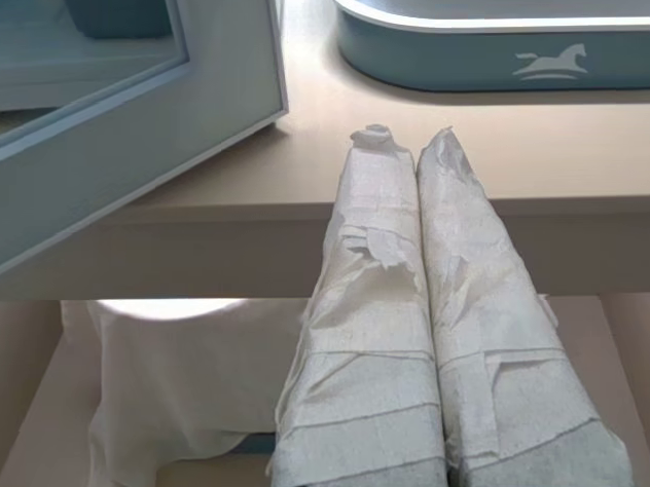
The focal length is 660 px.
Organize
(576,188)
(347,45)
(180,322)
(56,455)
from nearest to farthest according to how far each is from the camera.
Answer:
(576,188)
(347,45)
(180,322)
(56,455)

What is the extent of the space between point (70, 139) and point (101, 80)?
0.125 metres

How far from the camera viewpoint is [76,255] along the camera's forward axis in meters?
0.489

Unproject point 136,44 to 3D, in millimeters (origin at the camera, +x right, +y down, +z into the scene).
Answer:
(-142, -151, 505)

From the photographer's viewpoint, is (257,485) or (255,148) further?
(257,485)

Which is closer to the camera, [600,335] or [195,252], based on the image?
[195,252]

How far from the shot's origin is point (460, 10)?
2.074 feet

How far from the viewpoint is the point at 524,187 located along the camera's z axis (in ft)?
1.423

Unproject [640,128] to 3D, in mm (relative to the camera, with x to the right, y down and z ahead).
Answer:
(229, -83, 473)

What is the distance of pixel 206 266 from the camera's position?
490mm

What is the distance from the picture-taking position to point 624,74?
501 millimetres

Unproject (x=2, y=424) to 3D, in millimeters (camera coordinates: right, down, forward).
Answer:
(-407, 229, 876)

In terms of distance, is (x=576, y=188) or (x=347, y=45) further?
(x=347, y=45)

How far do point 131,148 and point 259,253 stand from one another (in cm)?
11.3

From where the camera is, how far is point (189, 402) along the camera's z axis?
78.0cm

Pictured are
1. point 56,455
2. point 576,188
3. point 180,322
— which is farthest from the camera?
point 56,455

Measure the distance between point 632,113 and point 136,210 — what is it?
1.198 feet

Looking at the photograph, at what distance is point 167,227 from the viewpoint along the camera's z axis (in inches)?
18.21

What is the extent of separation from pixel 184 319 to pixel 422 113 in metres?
0.352

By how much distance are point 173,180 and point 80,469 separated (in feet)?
1.820

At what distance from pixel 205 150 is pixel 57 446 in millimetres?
597

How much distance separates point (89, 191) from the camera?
0.426 m

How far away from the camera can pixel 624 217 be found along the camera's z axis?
1.431 feet
